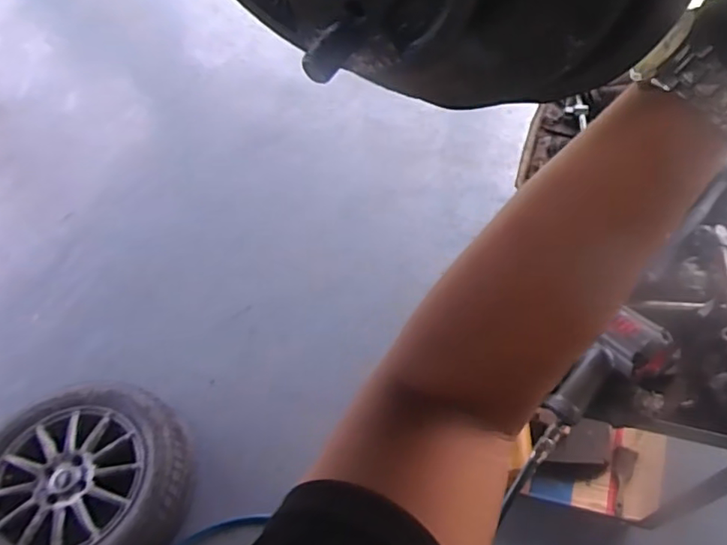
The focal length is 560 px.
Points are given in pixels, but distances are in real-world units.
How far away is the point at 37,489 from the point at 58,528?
0.13 m

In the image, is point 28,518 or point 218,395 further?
point 218,395

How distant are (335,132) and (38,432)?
54.74 inches

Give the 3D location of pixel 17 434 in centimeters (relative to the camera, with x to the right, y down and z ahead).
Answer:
(-89.8, 43.8, 166.8)

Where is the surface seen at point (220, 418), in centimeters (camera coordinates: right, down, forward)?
(-41.9, 45.0, 178.8)

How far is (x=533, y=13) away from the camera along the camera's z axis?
0.20m

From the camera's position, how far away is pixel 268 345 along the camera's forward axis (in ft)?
6.20

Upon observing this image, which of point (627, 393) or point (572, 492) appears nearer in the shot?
point (627, 393)

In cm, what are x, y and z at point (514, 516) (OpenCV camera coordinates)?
(38.3, 62.6, 134.2)

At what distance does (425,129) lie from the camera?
2221 mm

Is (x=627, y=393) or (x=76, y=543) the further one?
(x=76, y=543)

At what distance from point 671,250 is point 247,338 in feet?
4.59

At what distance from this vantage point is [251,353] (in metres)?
1.87

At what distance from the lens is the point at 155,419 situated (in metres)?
1.57

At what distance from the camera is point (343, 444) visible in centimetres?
29.6

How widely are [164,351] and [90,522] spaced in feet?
1.86

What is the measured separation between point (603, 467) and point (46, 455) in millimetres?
1473

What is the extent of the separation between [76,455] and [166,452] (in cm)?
25.6

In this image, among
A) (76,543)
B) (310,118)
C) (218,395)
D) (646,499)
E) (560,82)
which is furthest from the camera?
(310,118)

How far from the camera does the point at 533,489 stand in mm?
1335

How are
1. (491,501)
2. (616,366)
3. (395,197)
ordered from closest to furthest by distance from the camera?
(491,501)
(616,366)
(395,197)

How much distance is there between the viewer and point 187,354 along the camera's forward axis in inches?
74.72

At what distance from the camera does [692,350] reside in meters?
0.73
